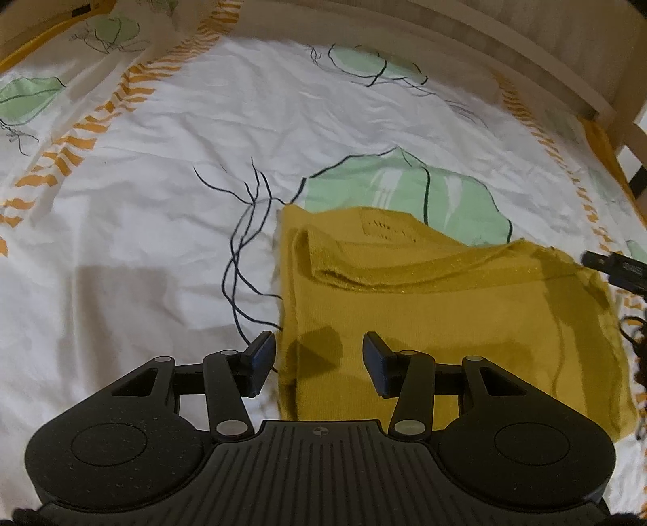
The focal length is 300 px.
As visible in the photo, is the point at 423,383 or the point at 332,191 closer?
the point at 423,383

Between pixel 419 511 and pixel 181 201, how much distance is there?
0.25 meters

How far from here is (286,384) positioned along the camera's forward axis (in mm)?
157

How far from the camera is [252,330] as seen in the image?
0.17 meters

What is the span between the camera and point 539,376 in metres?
0.18

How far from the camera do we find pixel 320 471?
49 mm

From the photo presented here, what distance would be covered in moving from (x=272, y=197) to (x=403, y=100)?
0.32 m

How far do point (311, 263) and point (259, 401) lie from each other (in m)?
0.09

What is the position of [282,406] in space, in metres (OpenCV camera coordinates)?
(-0.020, 0.072, 0.150)

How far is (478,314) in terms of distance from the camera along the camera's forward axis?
0.675ft

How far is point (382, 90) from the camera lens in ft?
1.41

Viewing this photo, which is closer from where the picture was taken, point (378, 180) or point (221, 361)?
point (221, 361)

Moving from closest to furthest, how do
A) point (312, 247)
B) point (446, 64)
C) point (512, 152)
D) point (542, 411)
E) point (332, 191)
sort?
point (542, 411) → point (312, 247) → point (332, 191) → point (512, 152) → point (446, 64)

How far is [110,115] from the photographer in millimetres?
278

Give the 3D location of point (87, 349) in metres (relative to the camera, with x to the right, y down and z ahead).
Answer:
(-0.142, 0.047, 0.139)

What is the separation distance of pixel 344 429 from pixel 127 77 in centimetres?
52.5

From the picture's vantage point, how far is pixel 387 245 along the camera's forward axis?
228 millimetres

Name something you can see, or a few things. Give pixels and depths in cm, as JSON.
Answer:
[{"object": "sheet", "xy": [141, 202], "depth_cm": 21.3}, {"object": "garment", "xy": [445, 323], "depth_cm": 19.7}]
